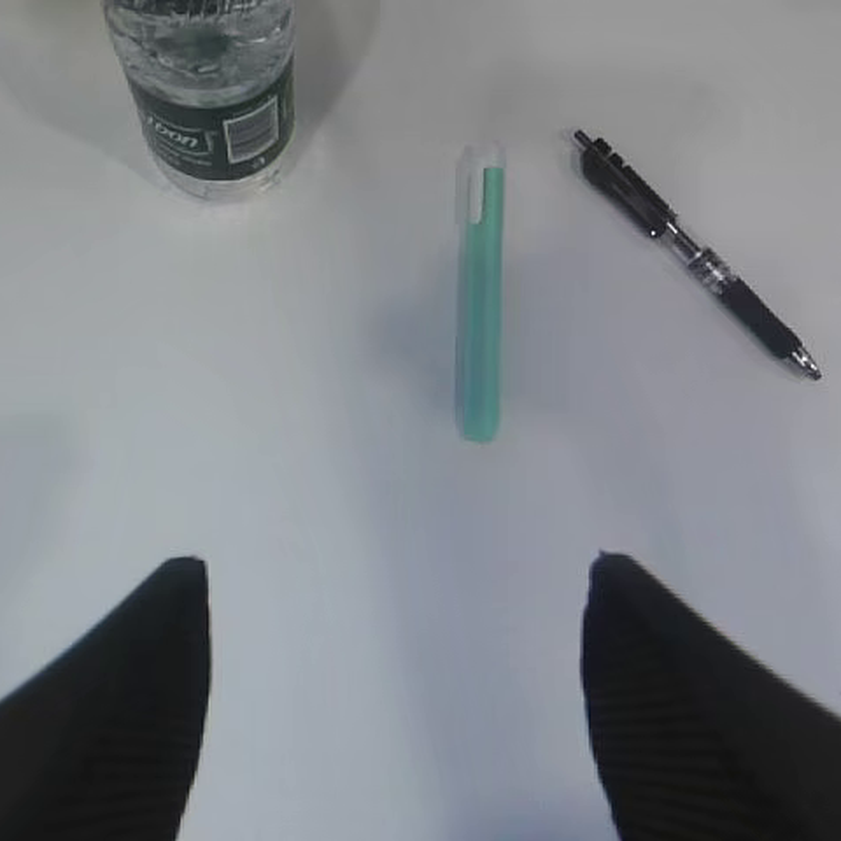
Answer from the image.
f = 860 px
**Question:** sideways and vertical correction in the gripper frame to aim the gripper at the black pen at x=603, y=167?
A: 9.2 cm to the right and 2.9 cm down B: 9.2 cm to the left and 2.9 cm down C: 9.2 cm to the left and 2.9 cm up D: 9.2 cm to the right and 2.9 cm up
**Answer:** D: 9.2 cm to the right and 2.9 cm up

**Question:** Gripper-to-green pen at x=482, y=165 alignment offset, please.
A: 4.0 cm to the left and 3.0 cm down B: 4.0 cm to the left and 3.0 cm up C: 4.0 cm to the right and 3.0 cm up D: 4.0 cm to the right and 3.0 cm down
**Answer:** C: 4.0 cm to the right and 3.0 cm up

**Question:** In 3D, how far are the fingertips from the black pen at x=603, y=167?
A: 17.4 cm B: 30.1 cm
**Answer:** B: 30.1 cm

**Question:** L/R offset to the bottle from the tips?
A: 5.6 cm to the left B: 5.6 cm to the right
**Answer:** A: 5.6 cm to the left

